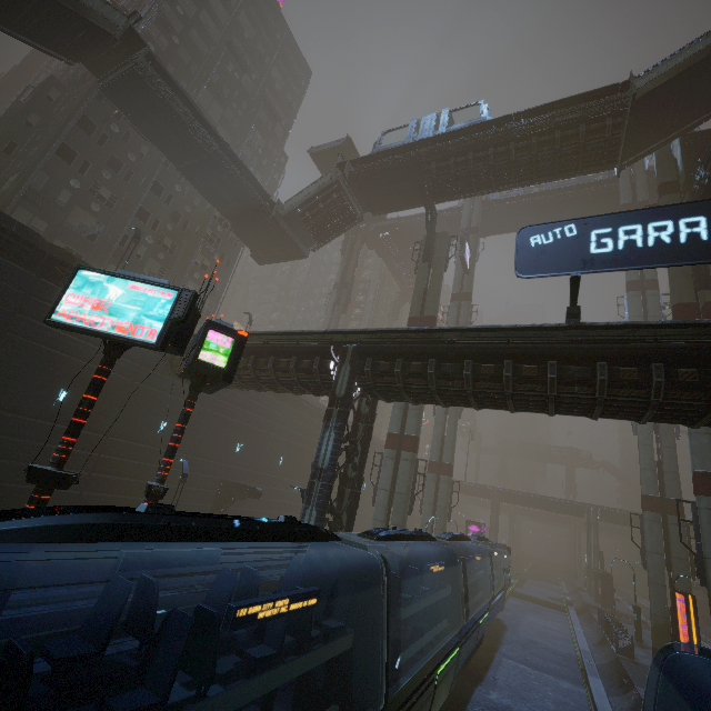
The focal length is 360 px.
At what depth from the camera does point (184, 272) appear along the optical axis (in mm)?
33688

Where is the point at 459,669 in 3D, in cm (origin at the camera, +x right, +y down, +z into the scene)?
(410, 1237, 1402)

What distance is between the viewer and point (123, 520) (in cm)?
384

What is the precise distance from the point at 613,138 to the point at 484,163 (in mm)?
7186

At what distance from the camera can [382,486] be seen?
74.5 feet

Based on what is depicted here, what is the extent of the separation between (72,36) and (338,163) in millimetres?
17181

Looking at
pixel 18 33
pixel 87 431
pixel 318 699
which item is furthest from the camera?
pixel 18 33

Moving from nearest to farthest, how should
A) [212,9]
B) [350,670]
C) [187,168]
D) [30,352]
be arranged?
[350,670]
[30,352]
[187,168]
[212,9]

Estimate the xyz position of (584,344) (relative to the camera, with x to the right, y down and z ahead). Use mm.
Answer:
(7275, -335, 11273)

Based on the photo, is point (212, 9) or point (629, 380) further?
point (212, 9)

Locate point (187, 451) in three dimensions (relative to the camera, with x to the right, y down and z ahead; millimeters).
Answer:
(-11044, 6306, 23328)

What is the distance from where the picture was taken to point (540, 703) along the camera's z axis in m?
16.4

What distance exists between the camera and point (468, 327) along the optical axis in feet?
41.0

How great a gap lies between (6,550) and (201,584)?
47.9 ft

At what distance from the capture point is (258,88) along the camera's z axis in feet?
143

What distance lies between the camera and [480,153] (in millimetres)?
24141

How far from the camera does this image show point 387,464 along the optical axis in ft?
76.0

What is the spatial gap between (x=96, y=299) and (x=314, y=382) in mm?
9806

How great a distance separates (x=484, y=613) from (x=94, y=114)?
42.2 metres

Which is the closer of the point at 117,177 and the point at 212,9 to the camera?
the point at 117,177

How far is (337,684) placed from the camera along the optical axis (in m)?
7.40

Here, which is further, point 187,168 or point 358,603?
point 187,168

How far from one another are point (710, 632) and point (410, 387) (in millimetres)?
57440
